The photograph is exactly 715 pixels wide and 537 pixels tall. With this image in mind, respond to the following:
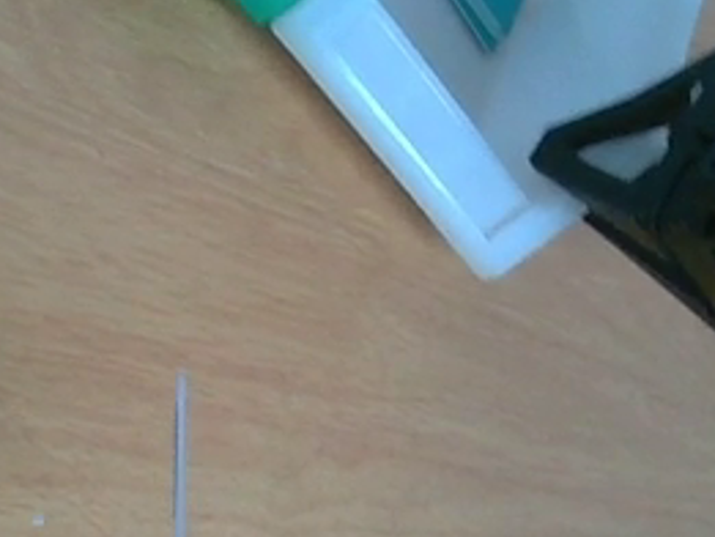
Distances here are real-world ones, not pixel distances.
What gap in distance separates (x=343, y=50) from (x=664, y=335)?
25.3cm

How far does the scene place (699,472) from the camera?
0.533 m

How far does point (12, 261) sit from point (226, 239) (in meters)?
0.078

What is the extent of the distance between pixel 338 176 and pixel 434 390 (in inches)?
3.33

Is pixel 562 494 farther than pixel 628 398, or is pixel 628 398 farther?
pixel 628 398

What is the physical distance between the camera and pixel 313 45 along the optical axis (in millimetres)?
350

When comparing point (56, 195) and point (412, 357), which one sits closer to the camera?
point (56, 195)

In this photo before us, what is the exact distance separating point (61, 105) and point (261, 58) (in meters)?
0.085

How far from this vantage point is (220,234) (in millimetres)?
334

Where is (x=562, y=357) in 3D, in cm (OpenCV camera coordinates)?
(8.3, 3.8, 46.4)

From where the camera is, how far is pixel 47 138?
0.962 ft

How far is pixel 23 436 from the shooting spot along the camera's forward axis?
0.878 ft

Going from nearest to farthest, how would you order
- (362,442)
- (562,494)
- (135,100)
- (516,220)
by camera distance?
(135,100) < (362,442) < (516,220) < (562,494)

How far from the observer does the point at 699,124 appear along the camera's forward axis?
0.317 m

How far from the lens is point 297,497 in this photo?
0.336 meters

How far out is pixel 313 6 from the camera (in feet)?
1.115

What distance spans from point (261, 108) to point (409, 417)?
119mm

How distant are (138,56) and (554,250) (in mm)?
218

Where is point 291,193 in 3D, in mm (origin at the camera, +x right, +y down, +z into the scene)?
(-23, -25, 363)

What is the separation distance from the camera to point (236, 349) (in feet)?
1.081

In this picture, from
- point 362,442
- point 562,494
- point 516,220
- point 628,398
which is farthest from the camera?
point 628,398

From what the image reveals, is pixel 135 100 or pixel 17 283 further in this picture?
pixel 135 100

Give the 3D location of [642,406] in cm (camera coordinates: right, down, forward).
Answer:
(12.5, 6.3, 50.4)
